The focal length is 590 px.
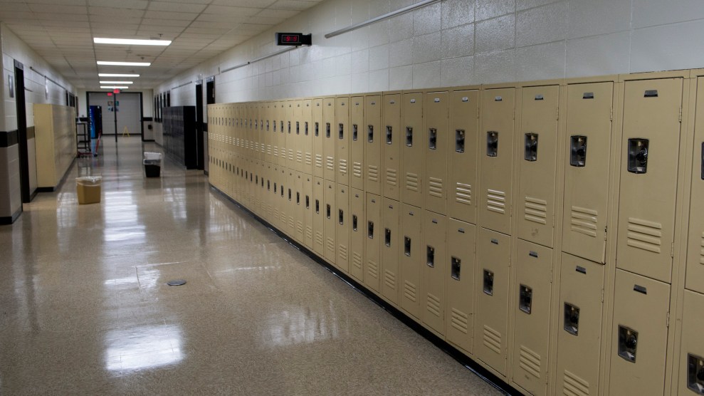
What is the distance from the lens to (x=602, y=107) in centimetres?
286

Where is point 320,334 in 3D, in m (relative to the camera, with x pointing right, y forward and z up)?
(-0.25, 4.68, -1.08)

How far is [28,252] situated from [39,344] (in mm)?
3421

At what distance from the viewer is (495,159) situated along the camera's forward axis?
3666 mm

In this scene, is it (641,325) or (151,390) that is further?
(151,390)

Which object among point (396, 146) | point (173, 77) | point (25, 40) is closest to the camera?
point (396, 146)

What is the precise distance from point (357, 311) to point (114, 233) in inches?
191

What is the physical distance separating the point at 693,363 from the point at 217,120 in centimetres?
1148

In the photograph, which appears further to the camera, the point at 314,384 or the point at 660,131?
the point at 314,384

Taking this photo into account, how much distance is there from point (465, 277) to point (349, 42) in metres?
3.68

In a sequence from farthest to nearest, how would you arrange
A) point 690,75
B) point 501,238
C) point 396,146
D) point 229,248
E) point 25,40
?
point 25,40, point 229,248, point 396,146, point 501,238, point 690,75

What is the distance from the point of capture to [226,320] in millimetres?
5016

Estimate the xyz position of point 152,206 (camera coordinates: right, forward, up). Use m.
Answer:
(-3.72, 11.00, -0.17)

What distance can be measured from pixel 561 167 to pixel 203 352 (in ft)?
9.26

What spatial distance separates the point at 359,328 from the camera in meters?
4.82

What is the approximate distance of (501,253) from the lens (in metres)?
3.66

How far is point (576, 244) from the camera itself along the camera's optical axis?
306cm

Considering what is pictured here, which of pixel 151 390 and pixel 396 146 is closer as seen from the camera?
pixel 151 390

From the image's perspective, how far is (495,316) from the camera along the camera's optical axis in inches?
147

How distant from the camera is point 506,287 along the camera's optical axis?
143 inches

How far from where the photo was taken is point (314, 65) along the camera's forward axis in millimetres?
7992

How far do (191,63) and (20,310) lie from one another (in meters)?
13.0

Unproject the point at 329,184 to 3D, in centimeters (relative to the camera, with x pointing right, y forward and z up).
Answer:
(-24, 643, 15)
